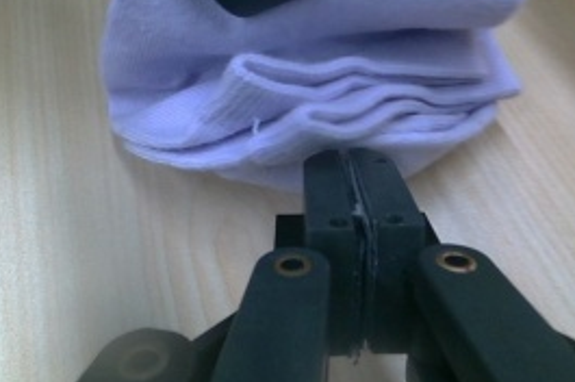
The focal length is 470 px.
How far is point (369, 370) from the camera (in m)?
0.098
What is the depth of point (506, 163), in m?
0.123
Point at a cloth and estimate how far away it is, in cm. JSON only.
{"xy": [369, 68], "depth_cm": 9.0}
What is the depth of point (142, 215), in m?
0.124
